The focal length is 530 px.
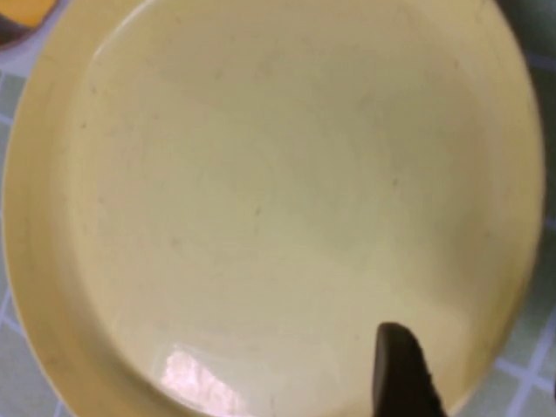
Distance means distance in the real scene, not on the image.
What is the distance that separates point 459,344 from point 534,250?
0.033m

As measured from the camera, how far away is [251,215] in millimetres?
184

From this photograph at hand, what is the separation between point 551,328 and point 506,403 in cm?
2.4

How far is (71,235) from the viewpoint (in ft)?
0.717

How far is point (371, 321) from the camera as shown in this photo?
16.3 cm

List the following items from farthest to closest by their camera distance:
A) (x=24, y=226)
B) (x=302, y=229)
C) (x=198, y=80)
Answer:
(x=24, y=226)
(x=198, y=80)
(x=302, y=229)

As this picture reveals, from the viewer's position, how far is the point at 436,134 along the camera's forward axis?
159 millimetres

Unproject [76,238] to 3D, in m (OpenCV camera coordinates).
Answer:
(-0.082, 0.012, 0.217)

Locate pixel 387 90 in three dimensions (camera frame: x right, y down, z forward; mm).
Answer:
(34, -37, 167)

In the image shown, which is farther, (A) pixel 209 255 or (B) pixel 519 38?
(A) pixel 209 255

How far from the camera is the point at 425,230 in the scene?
0.518 ft

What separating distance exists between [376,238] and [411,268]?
0.014 metres

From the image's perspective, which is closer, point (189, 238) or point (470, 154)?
point (470, 154)

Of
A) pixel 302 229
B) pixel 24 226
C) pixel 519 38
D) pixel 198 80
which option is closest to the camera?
pixel 519 38

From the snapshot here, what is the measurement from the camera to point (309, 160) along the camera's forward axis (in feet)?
0.578

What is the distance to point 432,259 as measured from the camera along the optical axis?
0.156 metres

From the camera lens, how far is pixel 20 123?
0.732ft

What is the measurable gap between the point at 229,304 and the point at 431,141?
3.40 inches

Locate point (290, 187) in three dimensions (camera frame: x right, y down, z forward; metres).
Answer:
(0.004, -0.007, 0.178)

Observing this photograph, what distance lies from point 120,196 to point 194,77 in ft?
0.181

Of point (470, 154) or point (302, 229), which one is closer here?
point (470, 154)

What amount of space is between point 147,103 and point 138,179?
0.030 metres

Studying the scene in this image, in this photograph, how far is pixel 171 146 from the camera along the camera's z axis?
7.87 inches
